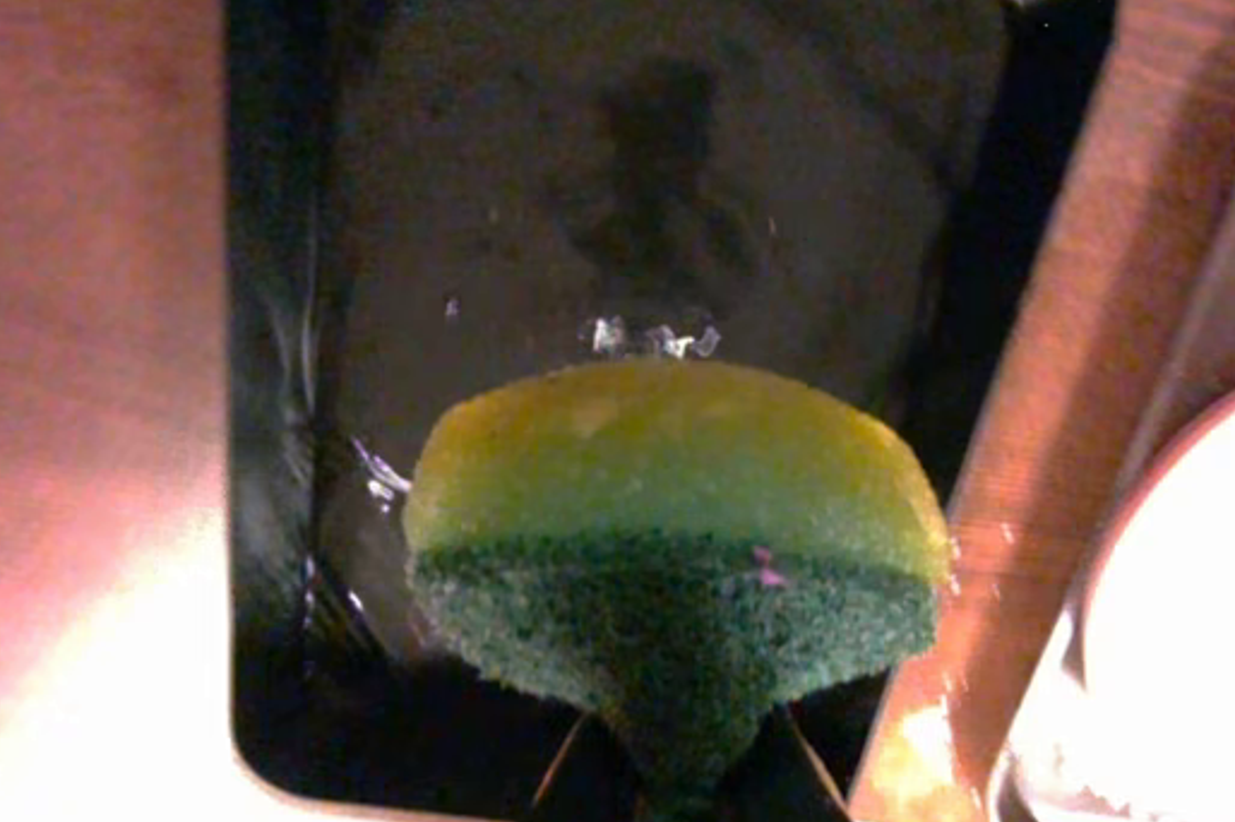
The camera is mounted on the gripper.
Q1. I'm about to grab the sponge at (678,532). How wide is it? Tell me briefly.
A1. The span of the sponge at (678,532) from edge to edge is 4.8 centimetres.

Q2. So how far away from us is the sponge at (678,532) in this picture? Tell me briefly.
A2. The camera sees the sponge at (678,532) at a depth of 7.0 centimetres.

